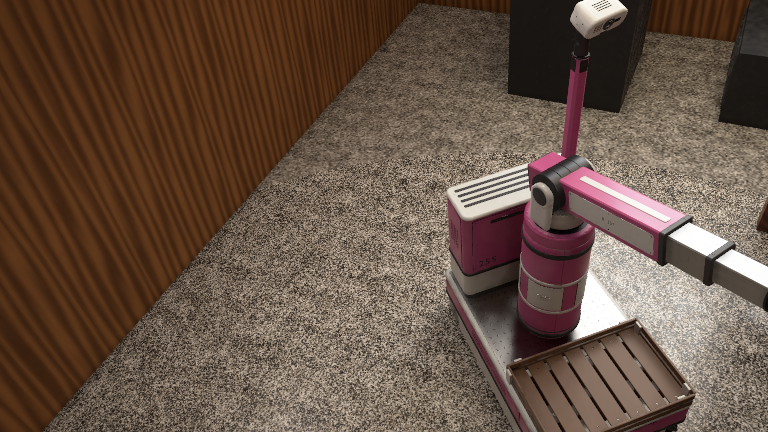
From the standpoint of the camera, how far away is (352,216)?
3224 millimetres

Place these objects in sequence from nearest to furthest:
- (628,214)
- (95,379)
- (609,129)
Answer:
(628,214), (95,379), (609,129)

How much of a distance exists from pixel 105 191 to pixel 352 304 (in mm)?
1124

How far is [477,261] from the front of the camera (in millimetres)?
2314

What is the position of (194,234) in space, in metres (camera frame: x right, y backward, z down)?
(-0.920, -3.089, 0.090)

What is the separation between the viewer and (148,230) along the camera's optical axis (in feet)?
9.188

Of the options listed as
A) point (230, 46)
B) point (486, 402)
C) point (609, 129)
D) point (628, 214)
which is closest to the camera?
point (628, 214)

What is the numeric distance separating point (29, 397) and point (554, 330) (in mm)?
1994

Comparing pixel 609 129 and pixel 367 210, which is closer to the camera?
pixel 367 210

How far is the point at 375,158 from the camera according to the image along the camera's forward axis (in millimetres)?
3532

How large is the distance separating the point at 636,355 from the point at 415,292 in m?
0.980

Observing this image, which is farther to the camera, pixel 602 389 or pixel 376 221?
pixel 376 221

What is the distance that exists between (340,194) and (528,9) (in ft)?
4.624

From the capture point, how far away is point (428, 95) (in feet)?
12.823

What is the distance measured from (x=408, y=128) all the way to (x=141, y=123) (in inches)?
61.97

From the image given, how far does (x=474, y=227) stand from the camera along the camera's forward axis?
2.185 metres

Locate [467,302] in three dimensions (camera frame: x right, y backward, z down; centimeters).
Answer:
(32.2, -245.6, 33.4)

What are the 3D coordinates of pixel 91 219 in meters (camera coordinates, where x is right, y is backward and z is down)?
(-1.150, -2.503, 0.014)

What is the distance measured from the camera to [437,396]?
246.3cm

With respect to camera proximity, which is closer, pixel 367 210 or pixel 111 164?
pixel 111 164

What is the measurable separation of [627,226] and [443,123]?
2.131m

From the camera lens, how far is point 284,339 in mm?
2731

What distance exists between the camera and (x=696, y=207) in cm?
301.4
